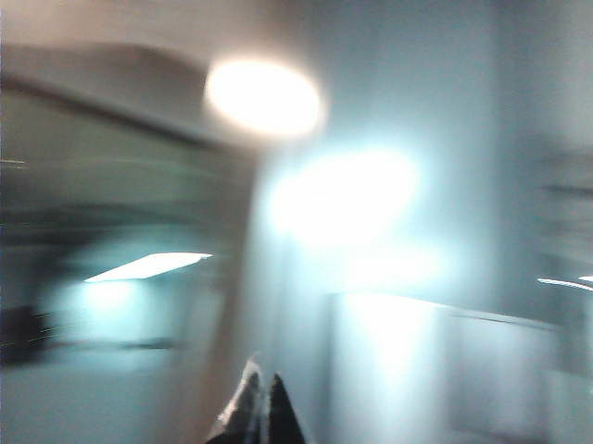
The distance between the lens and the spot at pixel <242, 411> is 0.083 m.
